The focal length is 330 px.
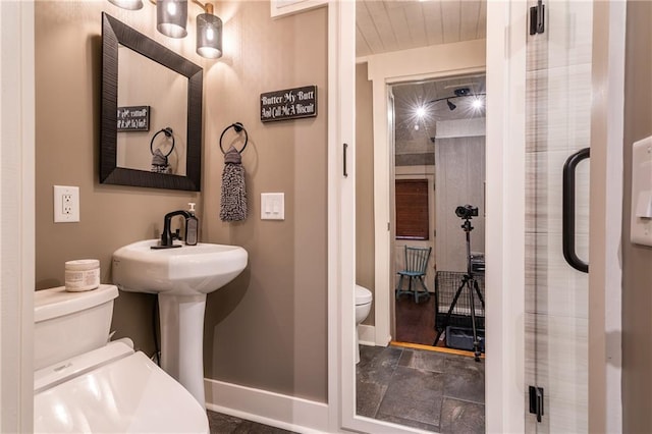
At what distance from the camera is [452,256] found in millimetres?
1993

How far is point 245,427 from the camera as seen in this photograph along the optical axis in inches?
63.8

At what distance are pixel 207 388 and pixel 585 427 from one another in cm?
171

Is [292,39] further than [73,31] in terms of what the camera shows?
Yes

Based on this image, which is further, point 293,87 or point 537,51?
point 293,87

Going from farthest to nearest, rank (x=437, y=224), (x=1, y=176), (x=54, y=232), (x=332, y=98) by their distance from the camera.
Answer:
1. (x=437, y=224)
2. (x=332, y=98)
3. (x=54, y=232)
4. (x=1, y=176)

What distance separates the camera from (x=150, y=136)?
1.56 m

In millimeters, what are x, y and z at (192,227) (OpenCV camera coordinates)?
(-659, 53, 1628)

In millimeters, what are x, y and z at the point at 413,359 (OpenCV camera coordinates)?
(488, 795, 1854)

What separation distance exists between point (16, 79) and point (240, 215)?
1266mm

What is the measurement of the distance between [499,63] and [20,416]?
1645 millimetres

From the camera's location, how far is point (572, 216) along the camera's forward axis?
1.15 meters

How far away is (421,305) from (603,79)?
1838 mm

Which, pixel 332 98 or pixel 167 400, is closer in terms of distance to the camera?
pixel 167 400

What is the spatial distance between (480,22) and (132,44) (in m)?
1.86

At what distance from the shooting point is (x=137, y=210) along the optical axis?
59.5 inches

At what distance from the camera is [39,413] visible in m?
0.83

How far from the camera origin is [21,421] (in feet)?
1.47

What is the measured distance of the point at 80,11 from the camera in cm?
127

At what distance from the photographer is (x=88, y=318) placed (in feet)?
3.59

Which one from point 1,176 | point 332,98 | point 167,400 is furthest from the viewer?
point 332,98

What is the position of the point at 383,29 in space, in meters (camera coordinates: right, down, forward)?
(0.32, -1.05, 1.85)

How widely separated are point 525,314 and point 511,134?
704 millimetres
